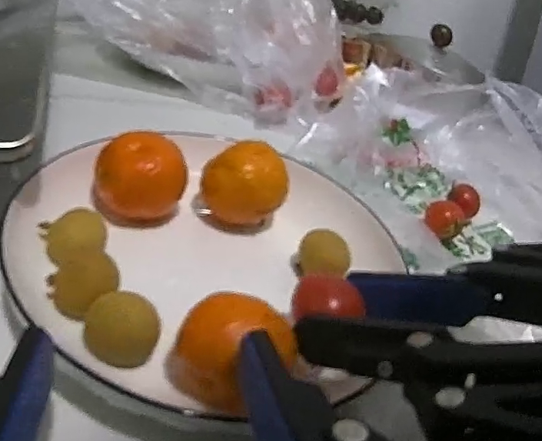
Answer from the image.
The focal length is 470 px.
If you measured from the camera, would the point at (46, 69) or the point at (526, 389) be closer?

The point at (526, 389).

How far from the point at (394, 81) is the point at (526, 389) (inches)?

11.0in.

The point at (497, 64) and the point at (456, 41): distance (inches)?

7.0in.

